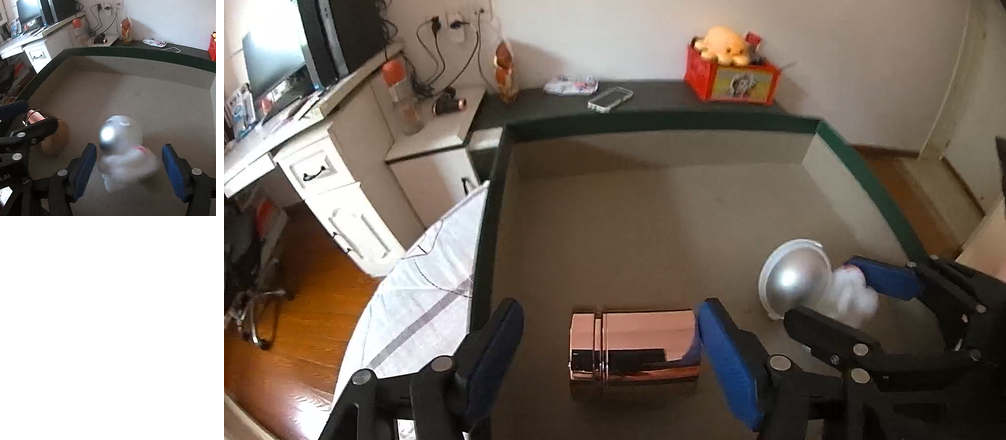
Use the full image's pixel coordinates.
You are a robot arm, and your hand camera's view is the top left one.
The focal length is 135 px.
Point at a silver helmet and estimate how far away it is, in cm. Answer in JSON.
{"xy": [124, 148], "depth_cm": 10.0}
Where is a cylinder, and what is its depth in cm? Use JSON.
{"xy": [55, 137], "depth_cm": 13.6}
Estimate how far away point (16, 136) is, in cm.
7.7
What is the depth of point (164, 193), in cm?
11.2
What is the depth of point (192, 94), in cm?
19.0
